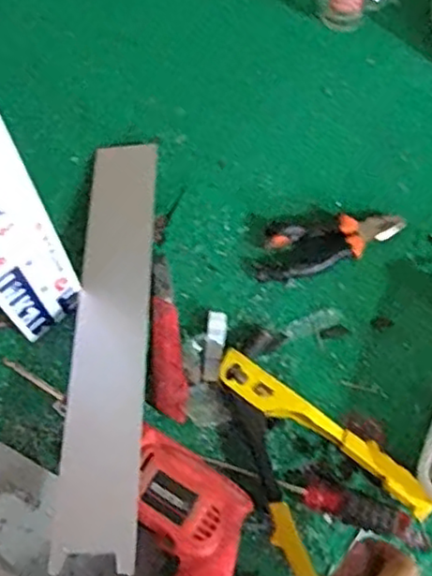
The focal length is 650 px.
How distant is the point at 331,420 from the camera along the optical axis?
2.204 feet

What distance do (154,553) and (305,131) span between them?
515mm

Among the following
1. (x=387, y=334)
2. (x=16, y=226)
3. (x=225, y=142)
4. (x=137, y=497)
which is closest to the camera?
(x=16, y=226)

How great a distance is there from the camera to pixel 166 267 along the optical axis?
0.74 m

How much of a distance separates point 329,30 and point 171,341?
0.49 metres

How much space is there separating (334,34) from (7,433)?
65.1cm

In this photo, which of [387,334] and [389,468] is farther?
[387,334]

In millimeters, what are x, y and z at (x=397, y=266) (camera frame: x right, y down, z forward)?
(206, -26, 745)

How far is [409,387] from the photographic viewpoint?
69.9cm

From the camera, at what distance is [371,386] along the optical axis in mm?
701

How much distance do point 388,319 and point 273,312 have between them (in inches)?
5.03

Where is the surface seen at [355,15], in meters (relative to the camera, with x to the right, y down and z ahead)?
(0.185, -0.363, 0.851)

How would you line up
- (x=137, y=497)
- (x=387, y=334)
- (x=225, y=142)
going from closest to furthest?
(x=137, y=497) → (x=387, y=334) → (x=225, y=142)

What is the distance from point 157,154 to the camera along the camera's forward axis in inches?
31.24

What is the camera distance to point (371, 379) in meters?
0.70

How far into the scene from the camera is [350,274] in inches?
29.13

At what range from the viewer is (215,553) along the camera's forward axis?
60.1 centimetres

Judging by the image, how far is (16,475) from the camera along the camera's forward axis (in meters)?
0.66

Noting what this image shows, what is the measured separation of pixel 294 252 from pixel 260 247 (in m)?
0.04

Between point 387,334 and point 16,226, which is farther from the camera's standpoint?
point 387,334

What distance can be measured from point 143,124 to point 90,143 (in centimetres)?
7.2

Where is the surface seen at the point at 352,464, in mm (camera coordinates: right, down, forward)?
(138, 177, 671)
